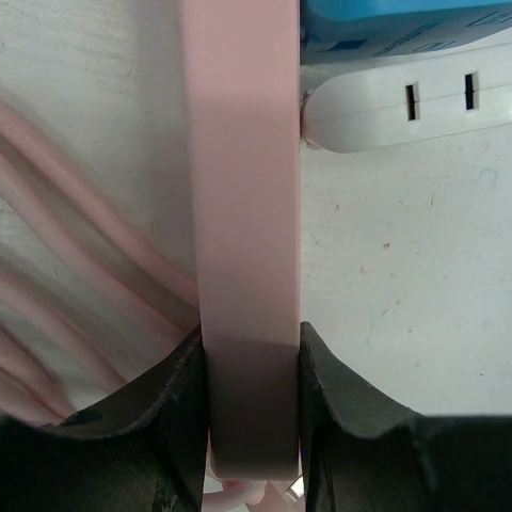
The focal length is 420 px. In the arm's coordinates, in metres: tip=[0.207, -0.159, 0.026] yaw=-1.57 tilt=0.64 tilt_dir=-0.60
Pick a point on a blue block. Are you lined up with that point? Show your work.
Blue block: pixel (340, 29)
Where the gripper would land if lowered vertically: (240, 307)
Offset right in the picture ≈ 0.005 m
Offset up in the picture ≈ 0.089 m
Picture right, in the arm's axes = (cos(yaw), sin(yaw)) = (cos(-1.57), sin(-1.57)) = (0.001, -1.000)
Picture up, in the arm's axes = (-sin(yaw), cos(yaw)) = (1.000, 0.001)
Move = offset right × picture right + offset up × picture up = 0.005 × (0.001, -1.000) + 0.089 × (1.000, 0.001) = (0.089, -0.005) m
New position = tip + move = (0.207, -0.159) + (0.089, -0.005) = (0.296, -0.164) m
Length of the move = √(0.089² + (-0.005)²) = 0.089 m
Lined up (within 0.02 m)? 0.089 ≥ 0.02, so no
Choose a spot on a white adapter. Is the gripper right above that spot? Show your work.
White adapter: pixel (466, 91)
Where the gripper would land if lowered vertically: (240, 307)
Offset right in the picture ≈ 0.028 m
Offset up in the picture ≈ 0.077 m
Picture right, in the arm's axes = (cos(yaw), sin(yaw)) = (cos(-1.57), sin(-1.57)) = (0.001, -1.000)
Picture up, in the arm's axes = (-sin(yaw), cos(yaw)) = (1.000, 0.001)
Move = offset right × picture right + offset up × picture up = 0.028 × (0.001, -1.000) + 0.077 × (1.000, 0.001) = (0.077, -0.028) m
New position = tip + move = (0.207, -0.159) + (0.077, -0.028) = (0.284, -0.187) m
Length of the move = √(0.077² + (-0.028)²) = 0.082 m
Lined up (within 0.02 m)? 0.082 ≥ 0.02, so no
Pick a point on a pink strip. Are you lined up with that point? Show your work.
Pink strip: pixel (241, 42)
Where the gripper would land if lowered vertically: (240, 307)
Offset right in the picture ≈ -0.015 m
Offset up in the picture ≈ 0.086 m
Picture right, in the arm's axes = (cos(yaw), sin(yaw)) = (cos(-1.57), sin(-1.57)) = (0.001, -1.000)
Picture up, in the arm's axes = (-sin(yaw), cos(yaw)) = (1.000, 0.001)
Move = offset right × picture right + offset up × picture up = -0.015 × (0.001, -1.000) + 0.086 × (1.000, 0.001) = (0.086, 0.015) m
New position = tip + move = (0.207, -0.159) + (0.086, 0.015) = (0.293, -0.144) m
Length of the move = √(0.086² + 0.015²) = 0.087 m
Lined up (within 0.02 m)? 0.087 ≥ 0.02, so no
